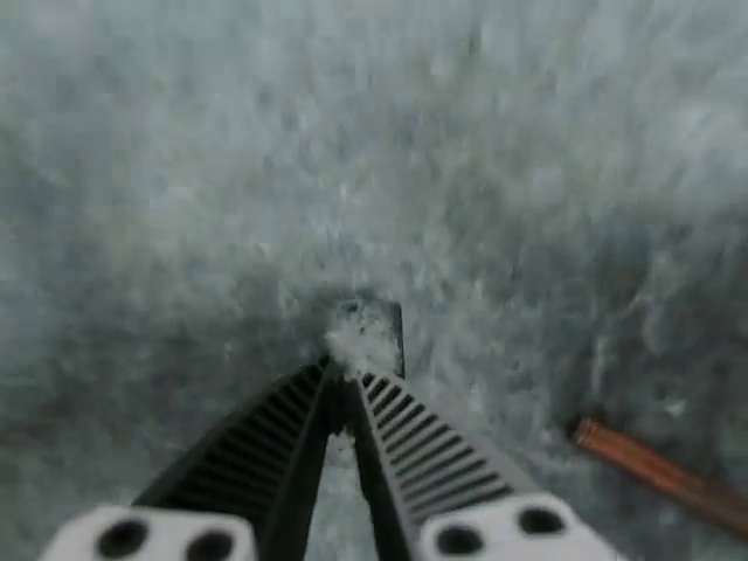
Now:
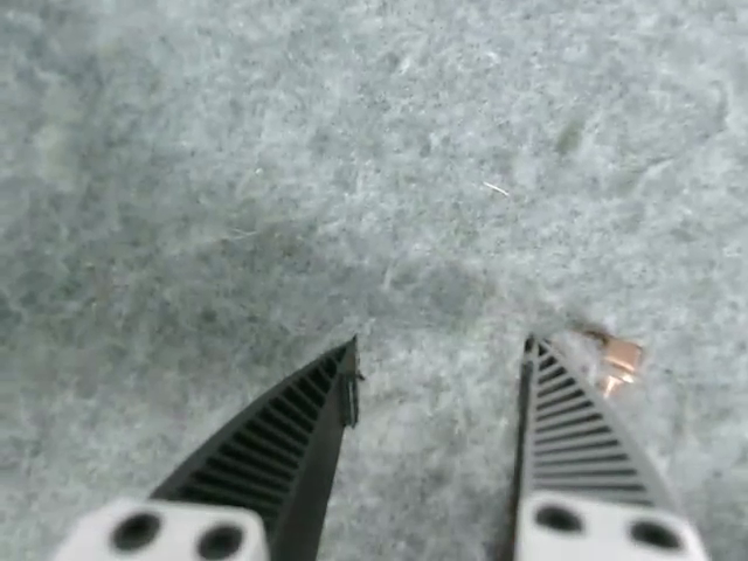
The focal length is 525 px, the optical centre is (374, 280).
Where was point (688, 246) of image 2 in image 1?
[606, 94]
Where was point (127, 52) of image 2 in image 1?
[98, 72]
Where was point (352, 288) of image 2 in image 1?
[316, 207]
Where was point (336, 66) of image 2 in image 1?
[264, 35]
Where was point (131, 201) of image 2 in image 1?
[120, 185]
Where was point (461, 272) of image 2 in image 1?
[408, 170]
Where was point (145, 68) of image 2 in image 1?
[114, 80]
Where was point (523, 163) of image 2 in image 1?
[439, 66]
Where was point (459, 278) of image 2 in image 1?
[408, 175]
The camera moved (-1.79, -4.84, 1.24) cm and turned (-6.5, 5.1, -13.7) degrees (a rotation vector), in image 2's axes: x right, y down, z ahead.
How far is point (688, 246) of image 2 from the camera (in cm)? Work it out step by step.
Same point in image 1: (606, 94)
Lens distortion: small
With the camera's turn undone = (606, 94) rotated by (6.5, -5.1, 13.7) degrees = (605, 89)
Disparity in y = 89 - 246 = -157 px
Pixels from centre = 89 - 280 = -191 px
Depth = (focal length × move down - pixels from centre × move ahead) / disparity = (525 × (-4.84) - (-191) × 1.24) / (-157) = (-2541 - (-236.84)) / (-157) = -2304.16 / (-157) = 14.7 cm
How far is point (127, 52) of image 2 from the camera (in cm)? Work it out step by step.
Same point in image 1: (98, 72)
Lens distortion: small
With the camera's turn undone = (98, 72) rotated by (6.5, -5.1, 13.7) degrees = (88, -87)
Disparity in y = -87 - 52 = -139 px
Pixels from centre = -87 - 280 = -367 px
Depth = (focal length × move down - pixels from centre × move ahead) / disparity = (525 × (-4.84) - (-367) × 1.24) / (-139) = (-2541 - (-455.08)) / (-139) = -2085.92 / (-139) = 15.0 cm
